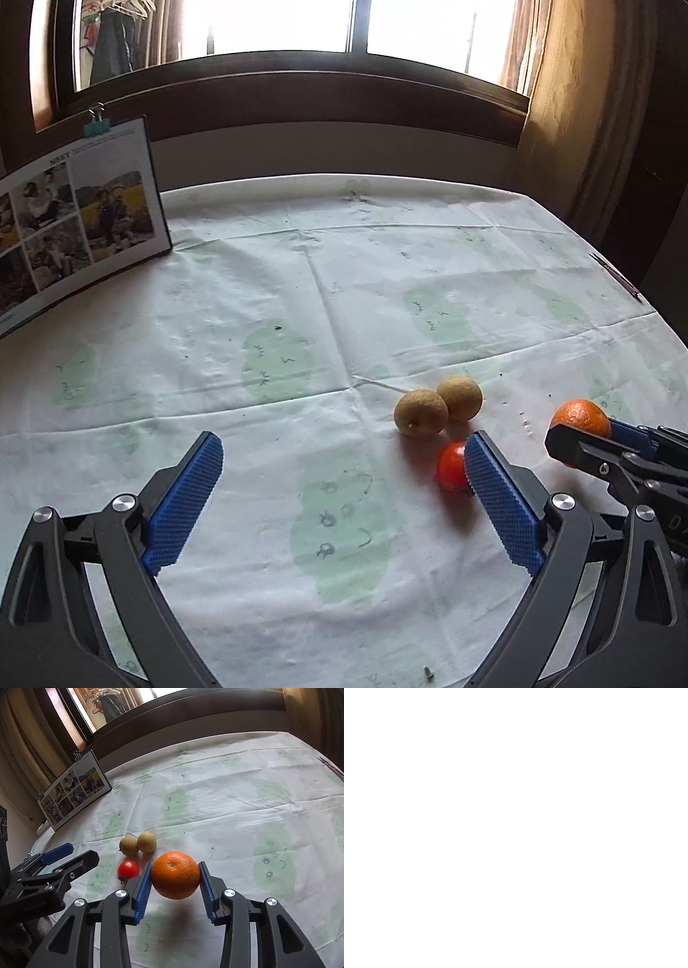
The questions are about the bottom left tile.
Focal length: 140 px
Relative to the tomato @ <128, 870>, the spot at pixel <282, 778> is further back by 2.3 cm.
The distance of the spot at pixel <192, 811> from the brown fruits @ <138, 845> is about 8.8 cm.
Looking through the camera, the spot at pixel <70, 795> is about 37.0 cm away.
The brown fruits @ <138, 845> lies at roughly 17.4 cm from the camera.
The spot at pixel <272, 874> appears at a camera distance of 10.6 cm.
Looking through the camera, the spot at pixel <115, 885> is about 16.6 cm away.
